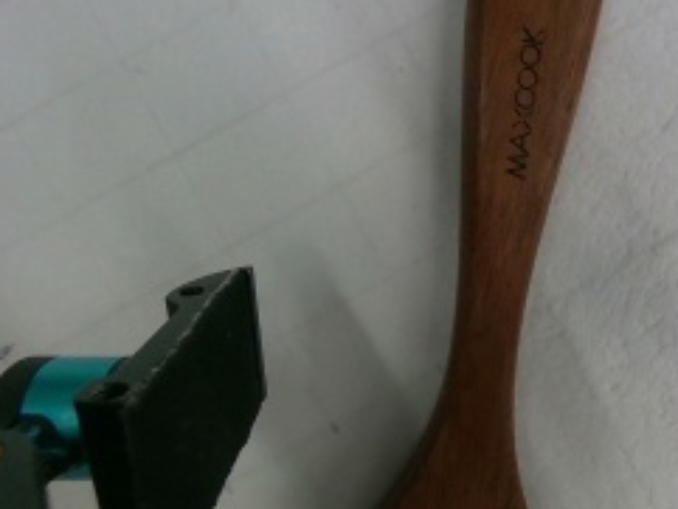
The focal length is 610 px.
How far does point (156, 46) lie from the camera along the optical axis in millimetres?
119

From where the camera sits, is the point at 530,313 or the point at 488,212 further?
the point at 530,313

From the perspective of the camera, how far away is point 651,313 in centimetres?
11.1

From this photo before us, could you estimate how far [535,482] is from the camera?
11.3 cm

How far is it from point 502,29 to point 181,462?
2.79 inches

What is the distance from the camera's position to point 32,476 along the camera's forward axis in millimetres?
60

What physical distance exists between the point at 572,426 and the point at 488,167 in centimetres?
5.7

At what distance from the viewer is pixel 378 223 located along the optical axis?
115mm

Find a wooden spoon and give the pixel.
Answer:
(507, 364)

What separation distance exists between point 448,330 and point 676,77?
0.07m

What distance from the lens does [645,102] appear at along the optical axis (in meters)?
0.11

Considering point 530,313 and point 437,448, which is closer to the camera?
point 437,448

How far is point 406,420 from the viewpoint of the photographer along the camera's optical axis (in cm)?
11.6

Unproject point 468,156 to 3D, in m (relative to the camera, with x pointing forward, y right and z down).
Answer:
(0.104, 0.023, -0.017)

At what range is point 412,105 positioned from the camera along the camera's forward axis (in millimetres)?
113

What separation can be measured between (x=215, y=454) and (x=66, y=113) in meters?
0.07

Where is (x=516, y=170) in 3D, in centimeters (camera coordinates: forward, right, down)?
(8.7, 2.6, -1.2)
